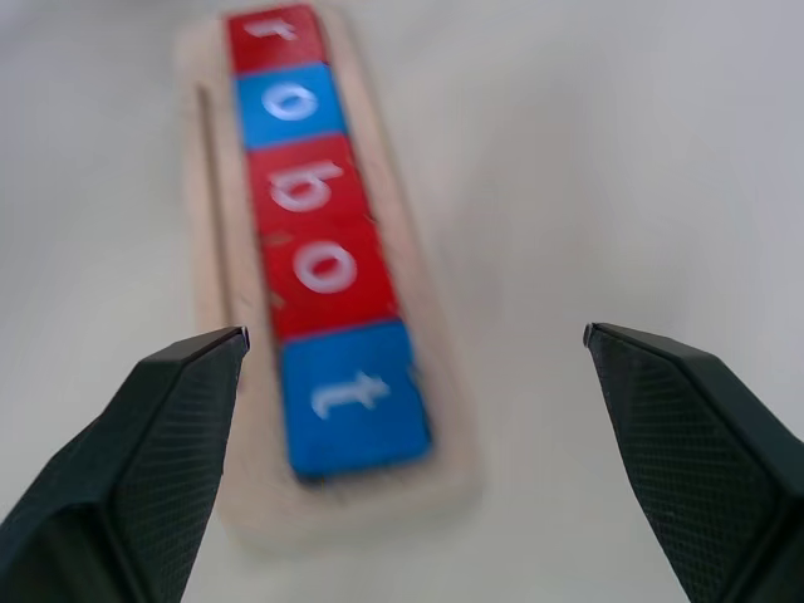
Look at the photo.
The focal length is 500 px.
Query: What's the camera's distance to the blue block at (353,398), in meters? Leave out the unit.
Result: 0.114
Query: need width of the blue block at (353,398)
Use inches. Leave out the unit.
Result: 1.2
